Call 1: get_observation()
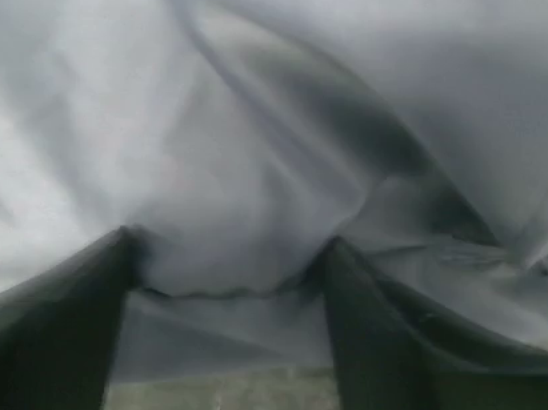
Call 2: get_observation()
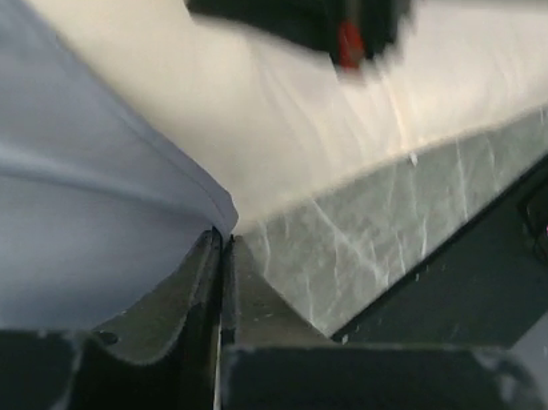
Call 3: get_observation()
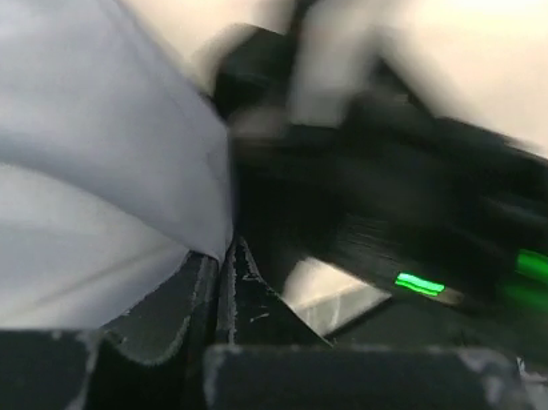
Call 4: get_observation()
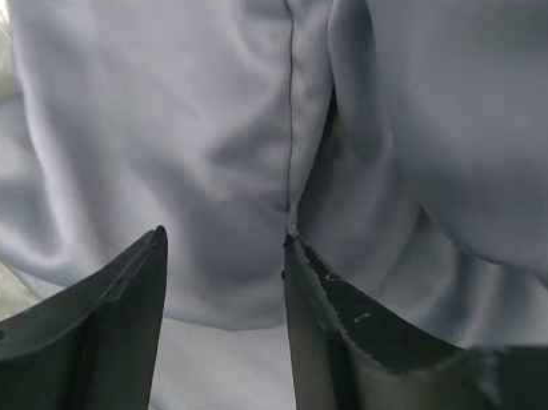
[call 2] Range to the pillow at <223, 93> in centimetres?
Looks like 29.7cm.
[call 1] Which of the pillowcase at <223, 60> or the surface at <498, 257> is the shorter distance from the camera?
The pillowcase at <223, 60> is closest.
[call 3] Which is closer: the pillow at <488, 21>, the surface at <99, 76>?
The surface at <99, 76> is in front.
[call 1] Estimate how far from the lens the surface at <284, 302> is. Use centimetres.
The surface at <284, 302> sits about 15.8cm away.
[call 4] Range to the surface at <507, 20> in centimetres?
The surface at <507, 20> sits about 9.2cm away.
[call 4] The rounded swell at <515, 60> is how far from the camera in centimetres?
About 9.3cm from the camera.
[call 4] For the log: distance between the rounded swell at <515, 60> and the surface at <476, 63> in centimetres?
Straight line: 0.6cm.
